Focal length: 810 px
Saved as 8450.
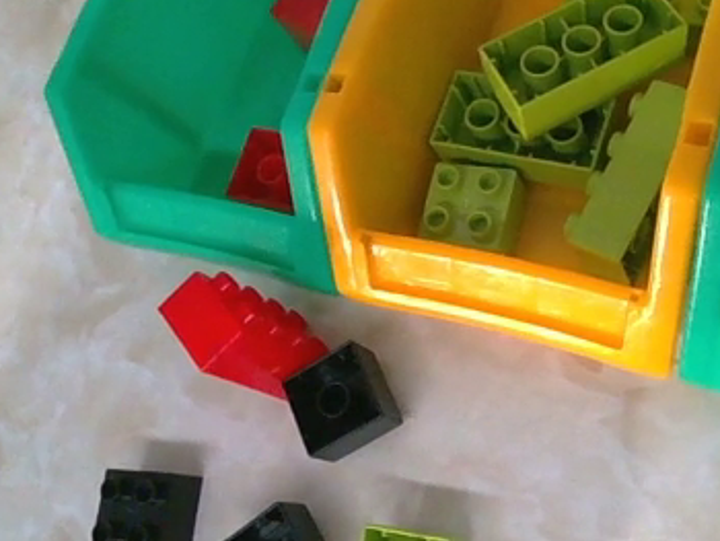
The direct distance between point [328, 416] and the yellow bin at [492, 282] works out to 3.1 in.
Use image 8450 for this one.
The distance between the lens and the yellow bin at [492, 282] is 10.1 in.
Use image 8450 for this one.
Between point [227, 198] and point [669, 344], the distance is 7.5 in.
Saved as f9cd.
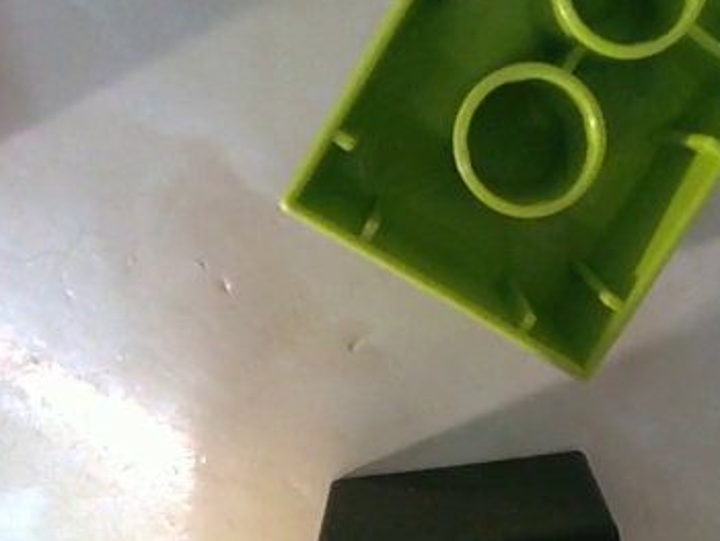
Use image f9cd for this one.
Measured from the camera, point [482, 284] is 3.0 in away.
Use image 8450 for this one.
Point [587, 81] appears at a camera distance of 10.3 in.
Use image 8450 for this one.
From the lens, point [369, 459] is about 11.9 in away.
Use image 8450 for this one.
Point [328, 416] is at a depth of 11.4 in.
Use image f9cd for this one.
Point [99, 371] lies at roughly 3.9 in from the camera.
